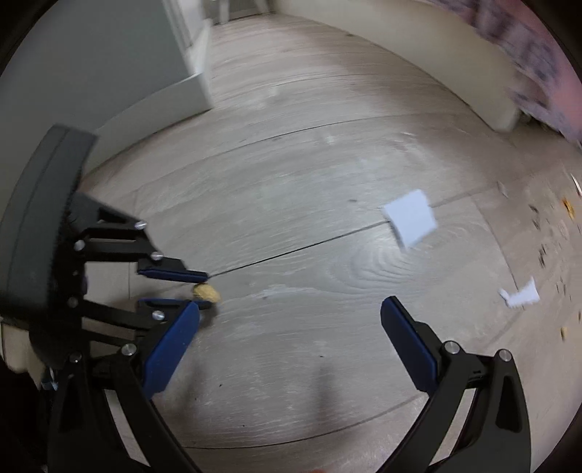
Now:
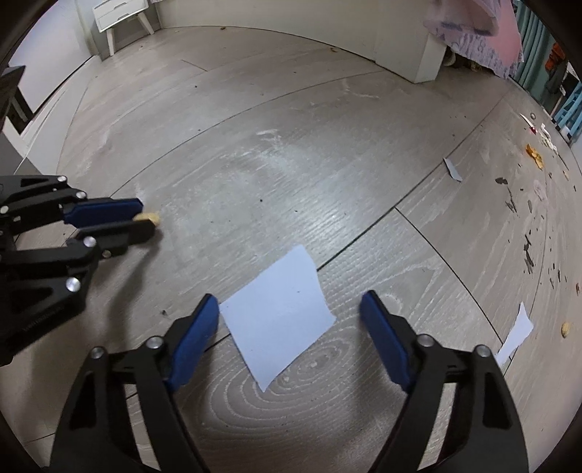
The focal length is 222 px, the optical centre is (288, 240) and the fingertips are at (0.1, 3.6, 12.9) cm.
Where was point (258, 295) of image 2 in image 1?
[406, 206]
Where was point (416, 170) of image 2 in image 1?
[484, 182]
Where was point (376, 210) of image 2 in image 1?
[461, 192]
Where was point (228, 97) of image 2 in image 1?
[381, 102]
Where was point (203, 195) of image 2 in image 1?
[377, 153]
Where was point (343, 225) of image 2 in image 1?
[446, 193]
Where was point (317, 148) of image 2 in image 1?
[435, 152]
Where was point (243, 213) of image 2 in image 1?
[400, 169]
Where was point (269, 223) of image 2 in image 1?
[413, 178]
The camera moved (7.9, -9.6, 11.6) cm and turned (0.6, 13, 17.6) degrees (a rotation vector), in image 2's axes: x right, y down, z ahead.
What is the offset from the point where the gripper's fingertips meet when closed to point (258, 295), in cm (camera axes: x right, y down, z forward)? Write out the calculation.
Match in image 1: (406, 206)
Lens distortion: too large to triangulate
Estimated depth ≈ 12.3 cm
Right of the camera = (x - centre x) * depth / focal length = (258 - 288) * 12.3 / 222 = -1.7 cm
Down from the camera = (y - centre y) * depth / focal length = (295 - 240) * 12.3 / 222 = 3.0 cm
Offset = (right, down, depth) - fingertips = (-1.7, 3.0, 12.3) - (0.1, 3.6, 12.9) = (-1.8, -0.6, -0.6) cm
Is that point where the fingertips would close? yes
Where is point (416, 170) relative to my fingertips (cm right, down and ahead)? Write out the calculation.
Match in image 1: (484, 182)
Lens distortion: too large to triangulate
Estimated depth ≈ 16.0 cm
Right of the camera ≈ 10.9 cm
Down from the camera ≈ -6.1 cm
Offset = (right, down, depth) - fingertips = (10.9, -6.1, 16.0) - (0.1, 3.6, 12.9) = (10.8, -9.7, 3.1) cm
Is that point where the fingertips would close? no
